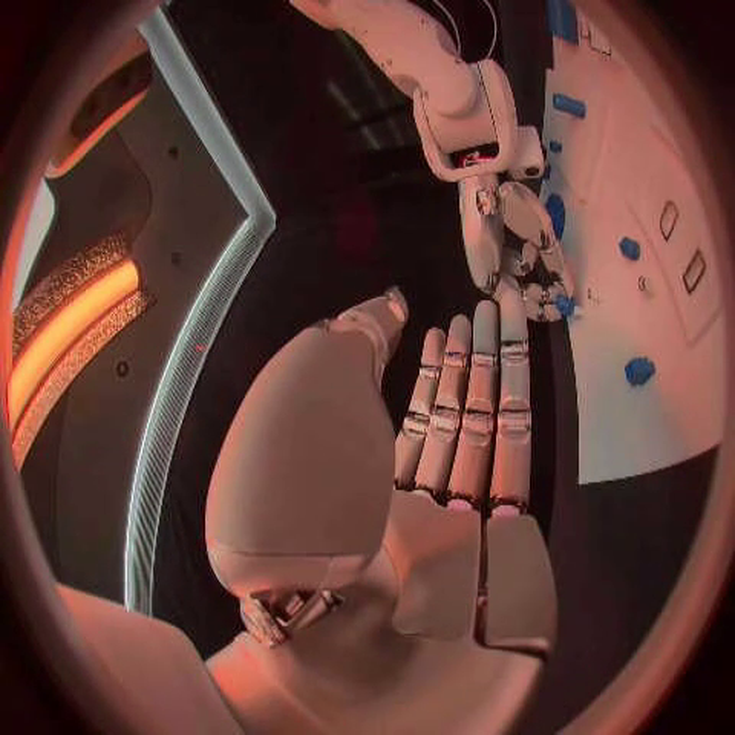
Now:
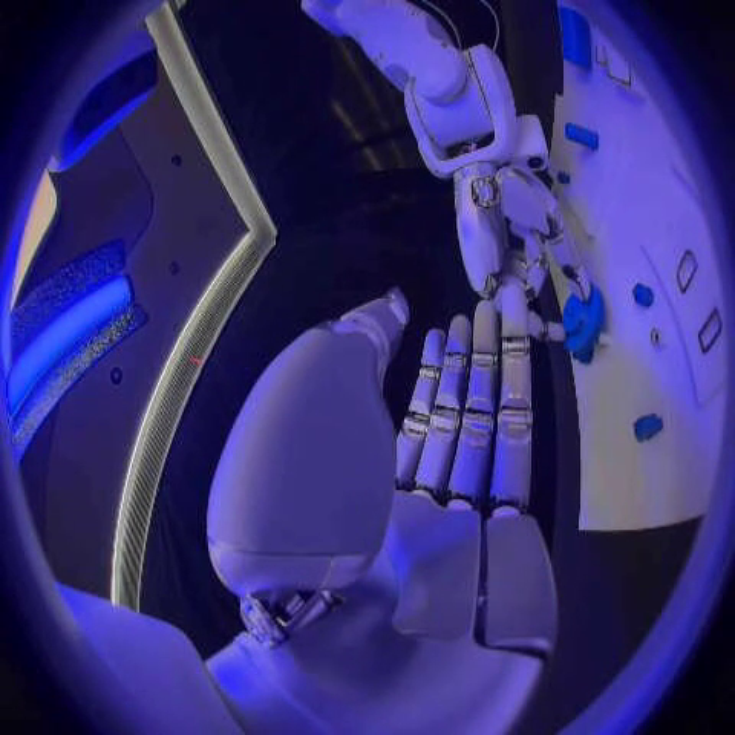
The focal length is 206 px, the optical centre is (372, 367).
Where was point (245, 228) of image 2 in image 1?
[245, 214]
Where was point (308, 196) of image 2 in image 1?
[307, 179]
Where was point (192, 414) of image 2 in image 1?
[198, 401]
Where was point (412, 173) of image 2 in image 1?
[411, 150]
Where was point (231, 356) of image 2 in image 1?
[235, 340]
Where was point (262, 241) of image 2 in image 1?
[262, 226]
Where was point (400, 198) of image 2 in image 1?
[399, 177]
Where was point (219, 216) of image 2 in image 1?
[218, 204]
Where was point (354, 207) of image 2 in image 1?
[353, 188]
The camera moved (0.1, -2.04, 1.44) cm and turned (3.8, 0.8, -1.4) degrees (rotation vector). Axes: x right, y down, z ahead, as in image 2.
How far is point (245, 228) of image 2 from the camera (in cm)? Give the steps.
Match in image 1: (245, 214)
Lens distortion: too large to triangulate
Estimated depth: about 116.5 cm
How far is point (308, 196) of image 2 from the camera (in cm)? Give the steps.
Match in image 1: (307, 179)
Lens distortion: too large to triangulate
Estimated depth: about 124.5 cm
